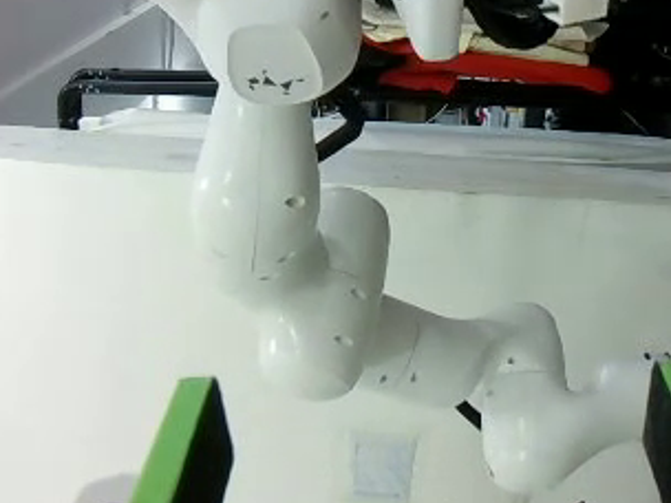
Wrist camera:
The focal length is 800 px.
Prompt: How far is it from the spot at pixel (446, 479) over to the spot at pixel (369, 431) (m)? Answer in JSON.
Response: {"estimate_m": 0.296}

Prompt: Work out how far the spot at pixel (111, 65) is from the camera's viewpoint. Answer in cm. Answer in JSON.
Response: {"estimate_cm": 348.1}

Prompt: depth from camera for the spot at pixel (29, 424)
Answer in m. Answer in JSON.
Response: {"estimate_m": 2.380}

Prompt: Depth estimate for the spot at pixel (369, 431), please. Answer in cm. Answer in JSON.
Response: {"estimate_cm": 239.0}

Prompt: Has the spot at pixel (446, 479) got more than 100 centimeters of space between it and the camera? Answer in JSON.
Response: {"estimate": true}

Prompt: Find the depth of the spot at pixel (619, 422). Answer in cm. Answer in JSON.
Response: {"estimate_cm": 89.5}

